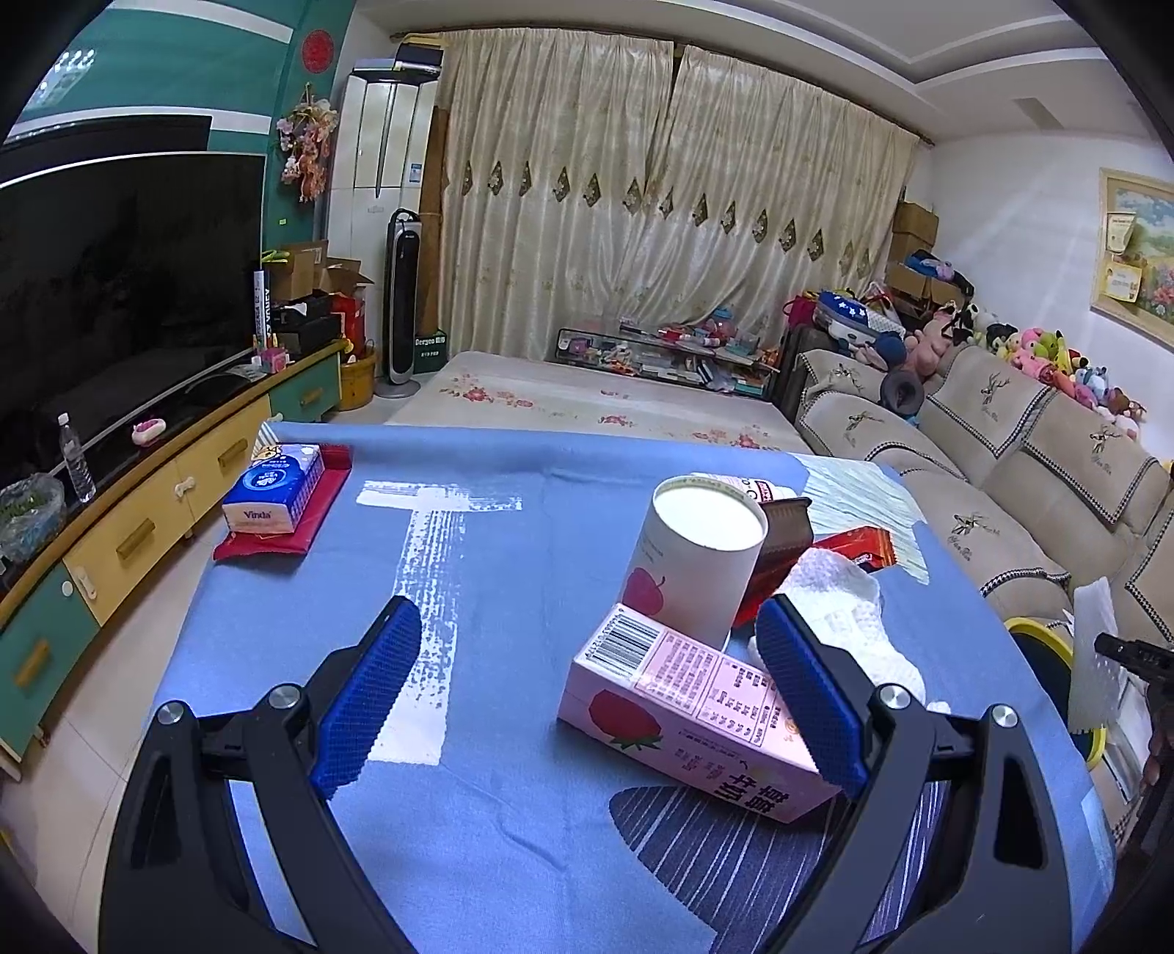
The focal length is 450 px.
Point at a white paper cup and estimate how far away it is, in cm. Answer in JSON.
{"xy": [703, 534], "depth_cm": 17.8}
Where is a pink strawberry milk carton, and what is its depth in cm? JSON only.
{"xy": [695, 713], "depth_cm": 14.1}
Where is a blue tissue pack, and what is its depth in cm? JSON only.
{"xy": [271, 494], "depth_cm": 23.0}
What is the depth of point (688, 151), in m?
2.078
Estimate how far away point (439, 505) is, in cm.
30.1
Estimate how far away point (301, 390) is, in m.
1.552
